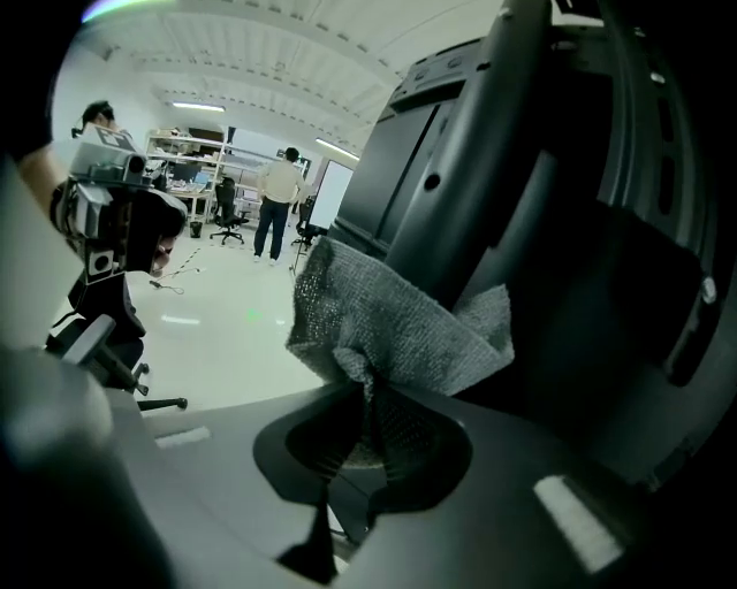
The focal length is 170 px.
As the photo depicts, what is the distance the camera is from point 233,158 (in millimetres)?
3010

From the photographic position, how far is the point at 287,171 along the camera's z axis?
1.983 meters

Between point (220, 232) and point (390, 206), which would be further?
point (220, 232)

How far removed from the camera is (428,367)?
0.102m

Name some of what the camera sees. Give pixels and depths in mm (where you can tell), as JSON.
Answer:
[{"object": "soft grey woven cloth", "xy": [392, 328], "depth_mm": 107}, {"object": "black metal TV stand pole", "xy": [461, 220]}]

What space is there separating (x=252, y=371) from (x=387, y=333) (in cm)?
135.6

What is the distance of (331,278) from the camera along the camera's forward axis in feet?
0.376

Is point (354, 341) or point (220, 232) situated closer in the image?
point (354, 341)

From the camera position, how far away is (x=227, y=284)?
1.684m

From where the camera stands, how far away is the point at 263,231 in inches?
88.77

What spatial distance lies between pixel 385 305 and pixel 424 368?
4.8 centimetres

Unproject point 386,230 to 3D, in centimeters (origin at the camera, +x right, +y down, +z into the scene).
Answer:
(3.3, -12.5, 32.5)

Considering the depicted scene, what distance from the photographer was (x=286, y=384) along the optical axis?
107.5cm

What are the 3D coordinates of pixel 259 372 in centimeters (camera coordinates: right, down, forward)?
(-78.3, 55.2, 106.0)

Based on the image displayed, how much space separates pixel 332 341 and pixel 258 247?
2885 mm

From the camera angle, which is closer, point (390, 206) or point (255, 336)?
point (390, 206)

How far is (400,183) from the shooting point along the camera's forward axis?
0.998 feet

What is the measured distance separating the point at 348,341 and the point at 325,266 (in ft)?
0.172
